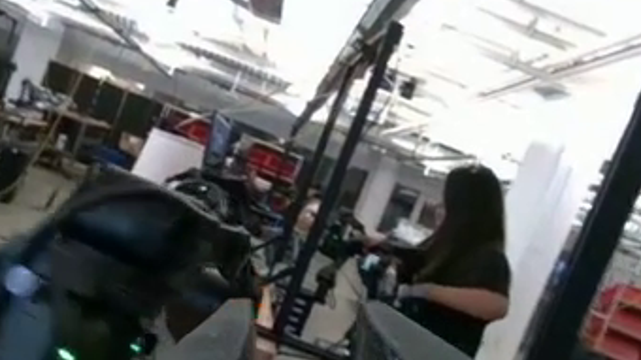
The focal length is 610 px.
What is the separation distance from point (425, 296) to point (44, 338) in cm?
187.7

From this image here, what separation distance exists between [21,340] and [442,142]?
5.76 m

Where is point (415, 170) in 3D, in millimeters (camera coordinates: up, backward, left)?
(78, -5856, -871)

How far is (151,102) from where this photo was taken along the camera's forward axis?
580.0 cm

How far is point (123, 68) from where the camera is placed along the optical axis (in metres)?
5.74

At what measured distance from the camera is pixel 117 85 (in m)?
5.76

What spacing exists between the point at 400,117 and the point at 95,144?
2.91 metres

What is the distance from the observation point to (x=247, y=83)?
5.85m

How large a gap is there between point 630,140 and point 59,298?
2.202 feet

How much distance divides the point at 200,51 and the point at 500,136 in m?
2.86

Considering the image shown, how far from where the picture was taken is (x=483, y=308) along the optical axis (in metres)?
2.03

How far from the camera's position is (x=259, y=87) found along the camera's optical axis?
587.0 centimetres

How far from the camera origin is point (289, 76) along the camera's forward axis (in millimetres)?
5828

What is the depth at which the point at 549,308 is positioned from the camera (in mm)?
735

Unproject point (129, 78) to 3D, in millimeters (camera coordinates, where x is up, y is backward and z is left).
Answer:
(970, -5755, 1831)

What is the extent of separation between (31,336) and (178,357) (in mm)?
199

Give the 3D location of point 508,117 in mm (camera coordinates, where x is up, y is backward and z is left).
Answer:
(550, -5789, -1677)

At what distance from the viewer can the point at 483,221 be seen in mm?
2173
